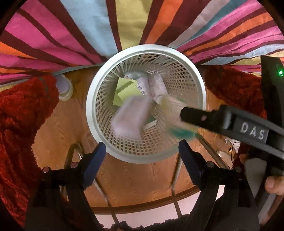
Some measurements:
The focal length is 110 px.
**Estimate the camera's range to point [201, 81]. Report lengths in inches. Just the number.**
7.6

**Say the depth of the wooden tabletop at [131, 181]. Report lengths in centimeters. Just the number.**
55.2

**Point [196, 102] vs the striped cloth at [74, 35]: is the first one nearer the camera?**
No

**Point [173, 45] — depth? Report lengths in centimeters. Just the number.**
14.6

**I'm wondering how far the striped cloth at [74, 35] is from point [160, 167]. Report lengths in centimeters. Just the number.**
63.7

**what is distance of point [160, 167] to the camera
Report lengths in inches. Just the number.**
22.0

